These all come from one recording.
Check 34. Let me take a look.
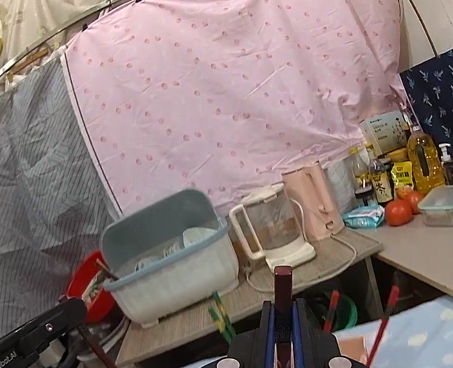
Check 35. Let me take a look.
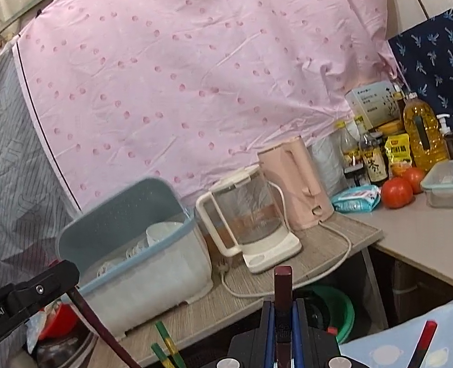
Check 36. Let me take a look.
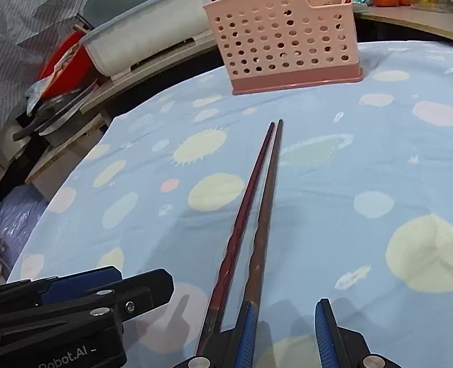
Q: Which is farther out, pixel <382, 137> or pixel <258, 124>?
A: pixel <258, 124>
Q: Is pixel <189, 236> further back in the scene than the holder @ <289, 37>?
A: no
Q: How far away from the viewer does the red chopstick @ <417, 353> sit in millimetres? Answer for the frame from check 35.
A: 133 millimeters
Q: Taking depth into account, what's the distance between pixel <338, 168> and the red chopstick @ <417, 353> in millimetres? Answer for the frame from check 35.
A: 884 millimeters
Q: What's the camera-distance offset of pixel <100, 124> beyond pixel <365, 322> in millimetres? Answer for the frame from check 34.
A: 150 millimeters
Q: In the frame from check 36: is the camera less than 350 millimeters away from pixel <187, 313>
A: yes
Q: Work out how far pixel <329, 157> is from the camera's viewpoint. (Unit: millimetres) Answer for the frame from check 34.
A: 1089 millimeters
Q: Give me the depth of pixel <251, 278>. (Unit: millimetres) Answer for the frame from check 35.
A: 638 millimeters
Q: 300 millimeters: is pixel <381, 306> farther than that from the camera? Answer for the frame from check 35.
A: yes
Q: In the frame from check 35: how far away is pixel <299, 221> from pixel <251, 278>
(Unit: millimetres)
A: 217 millimeters
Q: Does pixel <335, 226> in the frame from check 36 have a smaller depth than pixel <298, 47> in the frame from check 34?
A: yes
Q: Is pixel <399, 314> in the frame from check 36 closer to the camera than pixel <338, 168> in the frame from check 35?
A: yes
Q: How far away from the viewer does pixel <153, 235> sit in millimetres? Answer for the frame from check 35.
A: 741 millimeters
